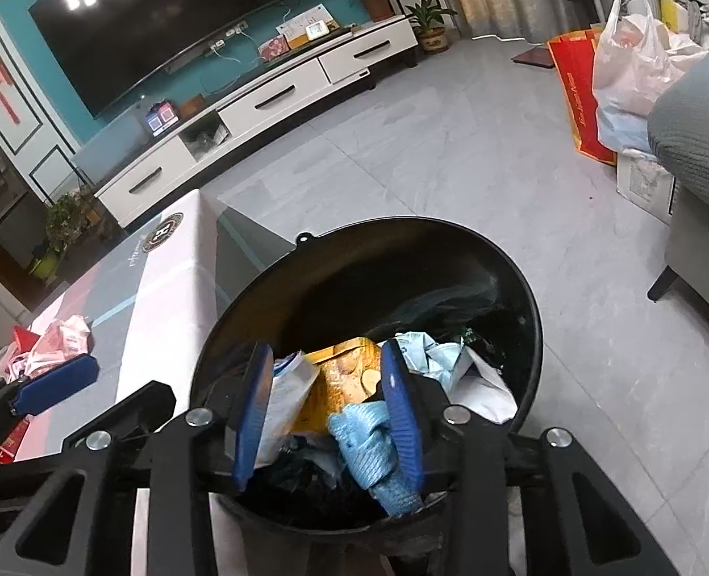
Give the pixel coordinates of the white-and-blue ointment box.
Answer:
[287,397]

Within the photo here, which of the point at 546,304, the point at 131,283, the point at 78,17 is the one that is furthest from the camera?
the point at 78,17

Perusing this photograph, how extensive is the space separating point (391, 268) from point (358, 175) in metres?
0.97

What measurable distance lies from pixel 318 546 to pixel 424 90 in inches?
69.19

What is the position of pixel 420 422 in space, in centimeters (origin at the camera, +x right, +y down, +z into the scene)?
(1.7, 3.4, 8.3)

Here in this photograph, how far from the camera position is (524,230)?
0.74 m

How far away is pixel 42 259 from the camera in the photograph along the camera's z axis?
2279 millimetres

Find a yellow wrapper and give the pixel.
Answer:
(347,376)

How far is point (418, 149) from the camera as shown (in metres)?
1.14

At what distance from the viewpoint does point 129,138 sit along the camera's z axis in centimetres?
147.7

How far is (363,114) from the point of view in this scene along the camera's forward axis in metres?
1.54

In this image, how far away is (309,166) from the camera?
54.11 inches

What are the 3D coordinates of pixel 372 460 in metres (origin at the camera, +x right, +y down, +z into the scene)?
(0.013, 0.109, 0.203)

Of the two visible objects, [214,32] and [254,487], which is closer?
[254,487]

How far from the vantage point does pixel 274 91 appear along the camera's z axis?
5.155ft

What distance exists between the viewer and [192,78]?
1578mm

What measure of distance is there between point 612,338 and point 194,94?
7.066 ft

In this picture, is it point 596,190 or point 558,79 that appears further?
point 558,79

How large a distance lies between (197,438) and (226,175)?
6.107ft

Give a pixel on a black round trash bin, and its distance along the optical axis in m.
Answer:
(529, 302), 0.167 m
